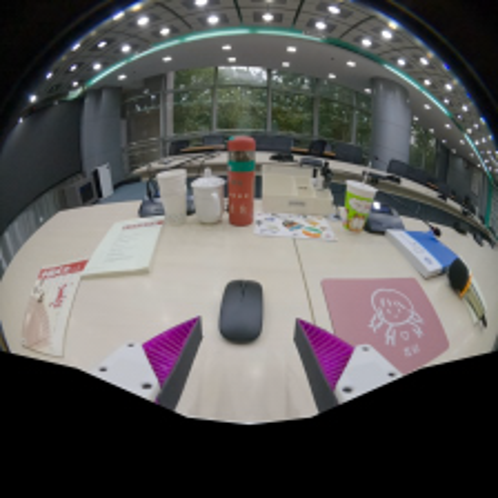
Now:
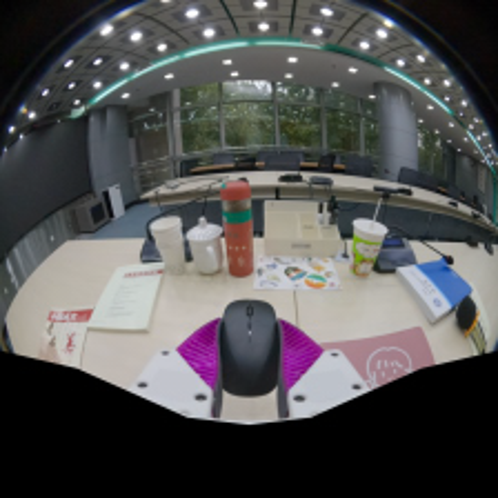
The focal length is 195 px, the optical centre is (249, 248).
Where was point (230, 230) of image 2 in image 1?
[234, 178]
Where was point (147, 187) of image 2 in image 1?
[136, 167]
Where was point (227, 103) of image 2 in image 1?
[221, 87]
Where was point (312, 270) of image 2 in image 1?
[308, 224]
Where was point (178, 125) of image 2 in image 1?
[171, 107]
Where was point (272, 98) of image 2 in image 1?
[266, 85]
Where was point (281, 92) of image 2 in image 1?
[275, 80]
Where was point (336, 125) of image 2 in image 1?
[329, 116]
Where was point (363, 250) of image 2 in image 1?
[355, 205]
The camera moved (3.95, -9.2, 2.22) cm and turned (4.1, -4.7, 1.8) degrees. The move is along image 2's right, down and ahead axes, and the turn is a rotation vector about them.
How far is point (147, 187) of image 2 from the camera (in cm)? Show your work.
Match in image 1: (136, 167)
Lens distortion: too large to triangulate
Estimated depth ≈ 493.3 cm
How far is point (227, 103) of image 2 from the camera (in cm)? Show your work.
Match in image 1: (221, 87)
Lens distortion: too large to triangulate
Estimated depth ≈ 399.3 cm
